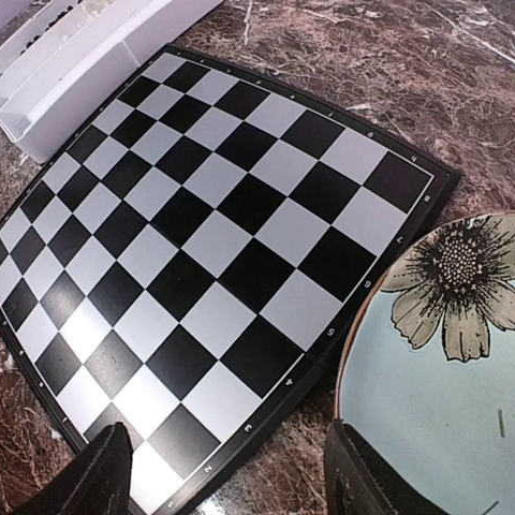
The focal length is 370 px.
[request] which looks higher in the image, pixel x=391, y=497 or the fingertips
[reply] the fingertips
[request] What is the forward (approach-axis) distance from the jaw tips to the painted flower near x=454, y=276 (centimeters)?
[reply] 9.1 cm
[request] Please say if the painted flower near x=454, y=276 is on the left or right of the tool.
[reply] right
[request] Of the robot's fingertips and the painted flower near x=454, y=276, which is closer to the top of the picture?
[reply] the painted flower near x=454, y=276
